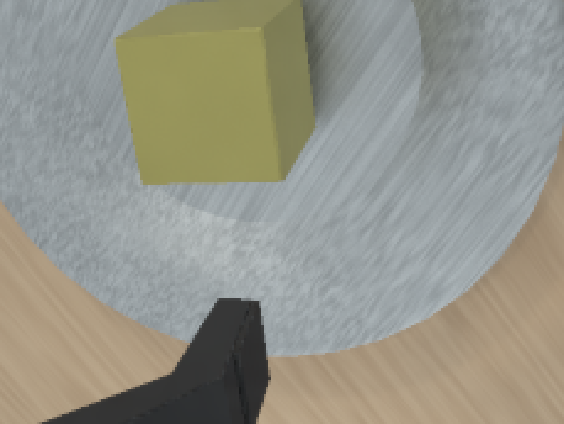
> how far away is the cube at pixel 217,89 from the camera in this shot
22.4 cm
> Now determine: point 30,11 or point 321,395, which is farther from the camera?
point 321,395
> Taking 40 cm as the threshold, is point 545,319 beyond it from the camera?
no
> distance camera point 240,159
23.2 cm
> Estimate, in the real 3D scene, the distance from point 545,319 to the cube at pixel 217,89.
14.9 cm
